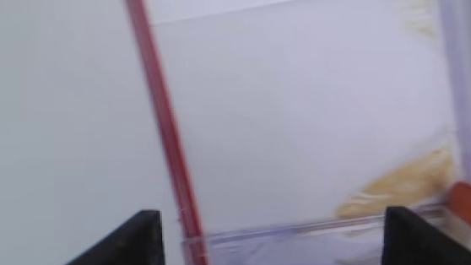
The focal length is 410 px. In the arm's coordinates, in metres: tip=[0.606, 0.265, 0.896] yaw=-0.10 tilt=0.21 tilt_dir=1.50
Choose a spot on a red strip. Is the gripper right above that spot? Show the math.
Red strip: pixel (186, 203)
Where the gripper would land: (272, 157)
Offset right in the picture ≈ -0.051 m
Offset up in the picture ≈ -0.028 m
Picture right, in the arm's axes = (cos(yaw), sin(yaw)) = (cos(-0.10), sin(-0.10)) = (0.995, -0.100)
Picture up, in the arm's axes = (-sin(yaw), cos(yaw)) = (0.100, 0.995)
Move = offset right × picture right + offset up × picture up = -0.051 × (0.995, -0.100) + (-0.028) × (0.100, 0.995) = (-0.054, -0.023) m
Goal = tip + move = (0.606, 0.265) + (-0.054, -0.023) = (0.552, 0.242) m
Distance to move = √((-0.054)² + (-0.023)²) = 0.059 m
Lined up (within 0.02 m)? 0.059 ≥ 0.02, so no
